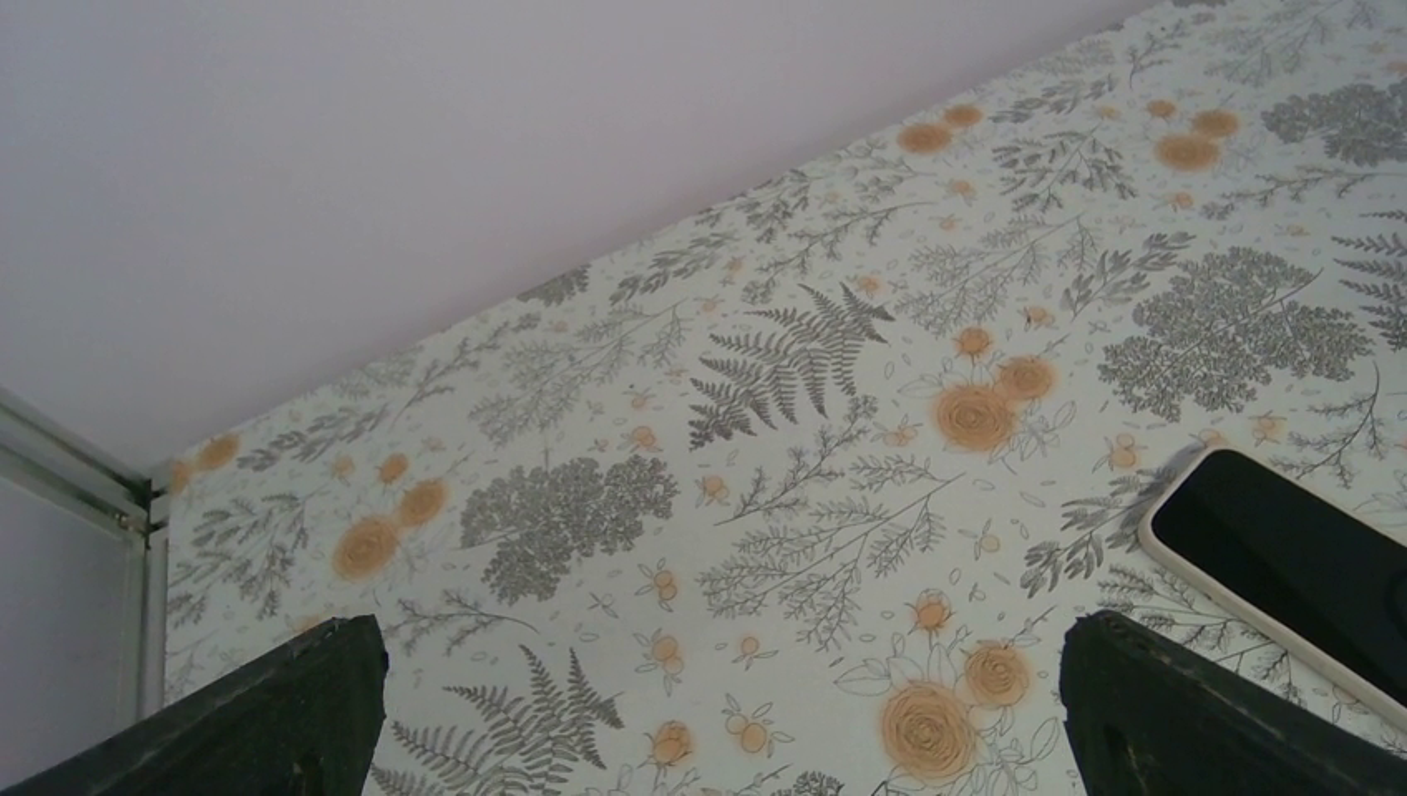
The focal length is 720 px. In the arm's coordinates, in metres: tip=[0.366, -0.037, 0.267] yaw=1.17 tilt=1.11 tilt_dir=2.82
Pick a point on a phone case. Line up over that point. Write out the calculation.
Phone case: pixel (1321, 662)
Spot straight below the gripper: below the image
Offset right in the image ~ 0.214 m
Offset up in the image ~ 0.066 m
Image right, in the arm's axes = (cos(yaw), sin(yaw)) = (cos(1.17), sin(1.17)) = (0.390, 0.921)
Image up, in the arm's axes = (-sin(yaw), cos(yaw)) = (-0.921, 0.390)
Move = offset right * image right + offset up * image up = 0.214 * (0.390, 0.921) + 0.066 * (-0.921, 0.390) = (0.023, 0.223) m
Goal = tip + move = (0.366, -0.037) + (0.023, 0.223) = (0.389, 0.186) m
Length of the move = sqrt(0.023**2 + 0.223**2) = 0.224 m
Lined up to begin with (within 0.02 m)? 0.224 >= 0.02, so no
